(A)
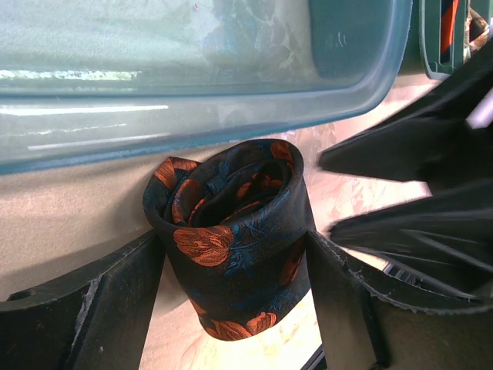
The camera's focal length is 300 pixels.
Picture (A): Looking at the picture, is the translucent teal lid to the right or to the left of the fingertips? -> left
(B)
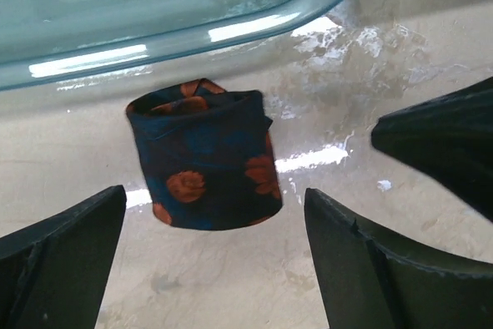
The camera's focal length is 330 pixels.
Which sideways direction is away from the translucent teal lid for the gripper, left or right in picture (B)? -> right
